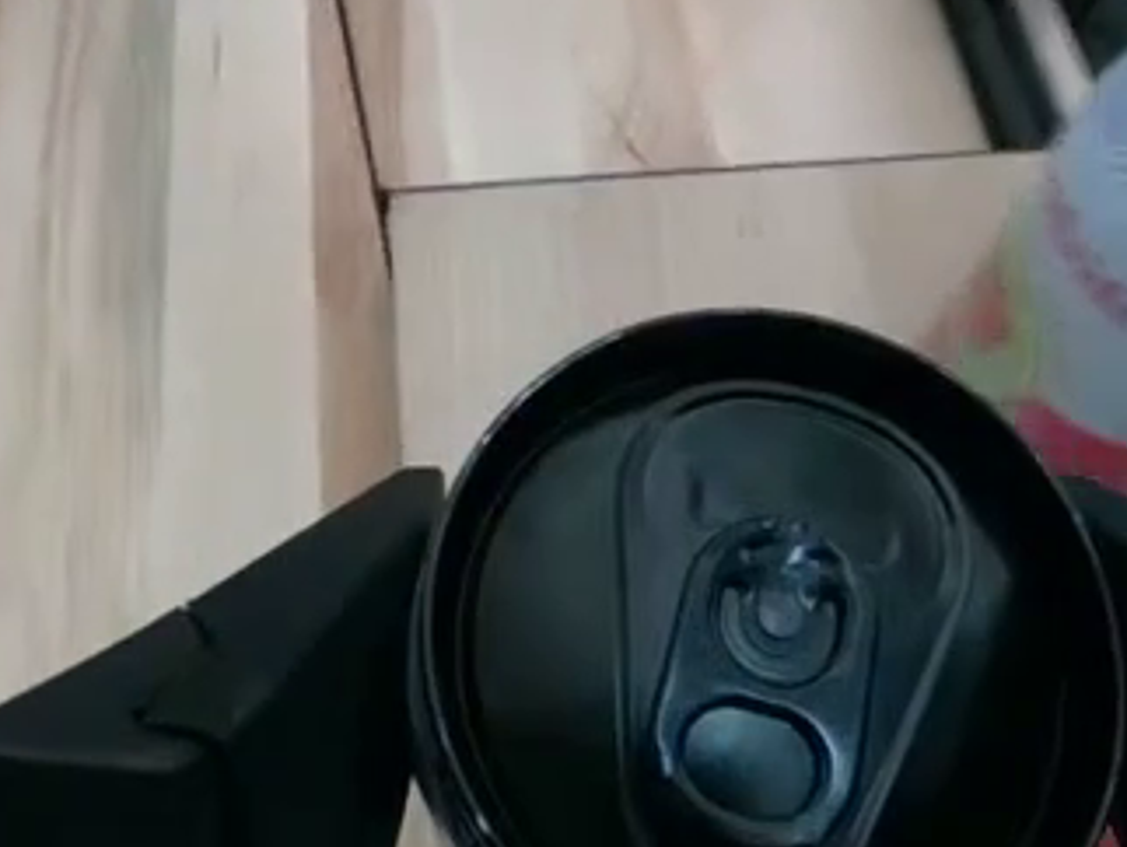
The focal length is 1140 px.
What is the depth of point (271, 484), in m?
0.313
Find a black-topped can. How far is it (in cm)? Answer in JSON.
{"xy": [768, 656], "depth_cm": 8.3}
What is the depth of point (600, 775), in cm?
8.0
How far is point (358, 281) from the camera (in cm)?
34.5
